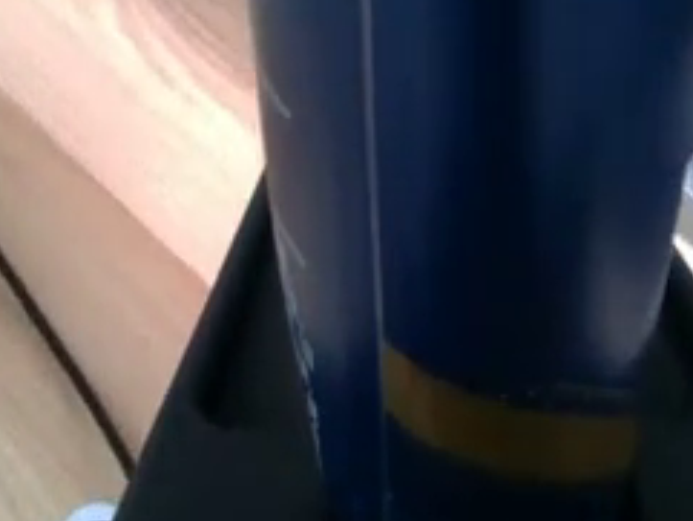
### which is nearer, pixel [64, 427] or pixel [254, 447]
Pixel [254, 447]

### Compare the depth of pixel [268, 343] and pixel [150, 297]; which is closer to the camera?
Pixel [268, 343]

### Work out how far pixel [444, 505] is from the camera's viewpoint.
2.6 inches

